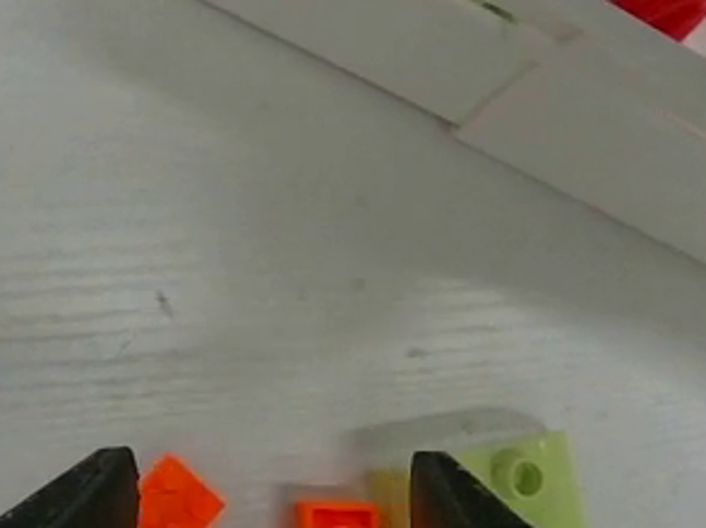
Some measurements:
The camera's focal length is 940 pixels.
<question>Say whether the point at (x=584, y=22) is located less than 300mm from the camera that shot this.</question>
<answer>Yes.</answer>
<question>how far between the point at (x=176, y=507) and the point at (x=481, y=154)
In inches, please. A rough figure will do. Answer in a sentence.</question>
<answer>The straight-line distance between the point at (x=176, y=507) and the point at (x=481, y=154) is 4in.</answer>
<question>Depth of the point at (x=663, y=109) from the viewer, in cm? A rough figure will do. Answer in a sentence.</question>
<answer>In camera coordinates, the point at (x=663, y=109) has a depth of 19cm.</answer>
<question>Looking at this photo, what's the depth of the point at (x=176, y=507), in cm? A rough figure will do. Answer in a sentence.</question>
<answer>Measured from the camera, the point at (x=176, y=507) is 18cm away.</answer>
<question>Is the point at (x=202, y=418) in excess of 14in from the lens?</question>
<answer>No.</answer>
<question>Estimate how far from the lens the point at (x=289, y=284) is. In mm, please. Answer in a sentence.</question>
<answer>The distance from the camera to the point at (x=289, y=284) is 204mm.</answer>
